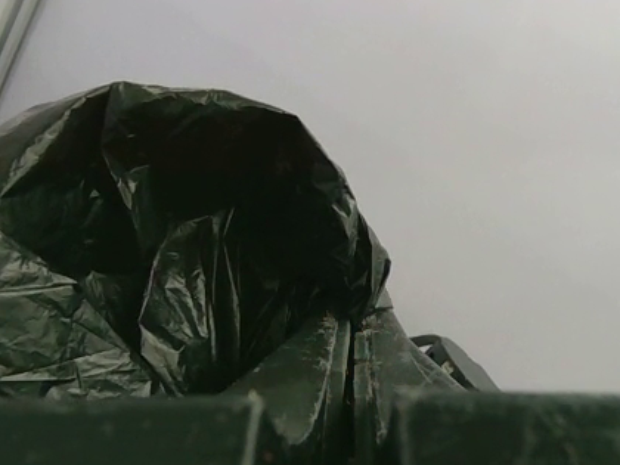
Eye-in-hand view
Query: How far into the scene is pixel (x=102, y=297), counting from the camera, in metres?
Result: 0.147 metres
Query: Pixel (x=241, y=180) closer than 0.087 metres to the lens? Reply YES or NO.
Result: NO
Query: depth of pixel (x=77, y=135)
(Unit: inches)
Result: 5.6 inches
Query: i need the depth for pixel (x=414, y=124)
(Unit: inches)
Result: 30.9 inches
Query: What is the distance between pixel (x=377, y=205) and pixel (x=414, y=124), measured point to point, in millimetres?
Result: 116 millimetres
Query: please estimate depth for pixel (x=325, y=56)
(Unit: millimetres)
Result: 784 millimetres
